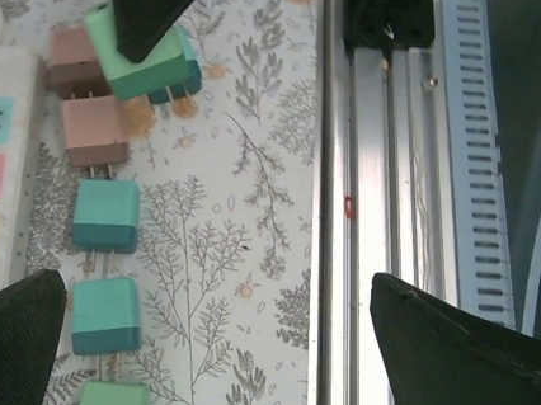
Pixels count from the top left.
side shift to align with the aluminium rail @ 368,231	11 cm to the right.
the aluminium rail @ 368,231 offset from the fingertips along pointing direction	14 cm.
